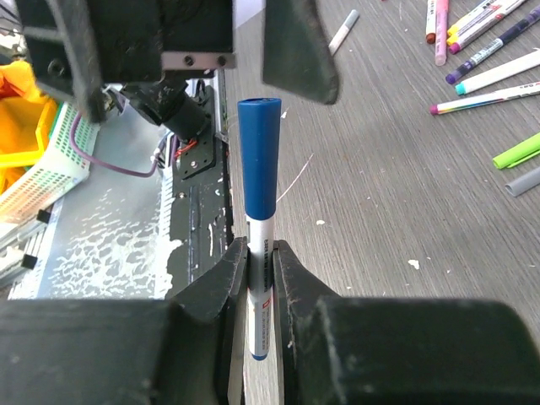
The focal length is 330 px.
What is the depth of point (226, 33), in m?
0.203
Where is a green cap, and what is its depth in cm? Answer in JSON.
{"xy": [527, 149], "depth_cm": 27.2}
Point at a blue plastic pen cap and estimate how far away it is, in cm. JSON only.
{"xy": [259, 114], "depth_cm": 9.0}
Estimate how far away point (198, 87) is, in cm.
63.1
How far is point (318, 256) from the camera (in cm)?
34.6
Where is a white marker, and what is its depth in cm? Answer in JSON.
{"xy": [346, 27], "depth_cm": 47.5}
